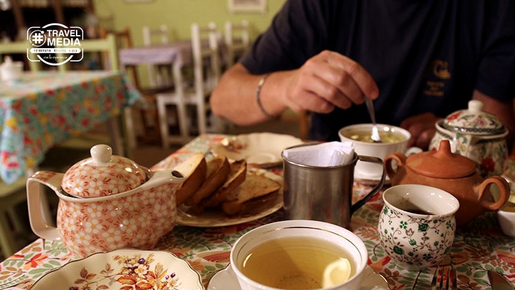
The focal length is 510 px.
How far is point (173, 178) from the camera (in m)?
0.607
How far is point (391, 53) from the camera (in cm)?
112.8
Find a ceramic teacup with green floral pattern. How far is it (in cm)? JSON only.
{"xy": [417, 224], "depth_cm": 55.5}
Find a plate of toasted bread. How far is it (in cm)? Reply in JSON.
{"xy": [224, 191], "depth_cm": 68.9}
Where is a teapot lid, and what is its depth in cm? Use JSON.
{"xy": [102, 174], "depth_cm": 58.0}
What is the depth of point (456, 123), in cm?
72.6
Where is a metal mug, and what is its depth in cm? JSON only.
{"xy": [323, 190], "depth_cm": 61.1}
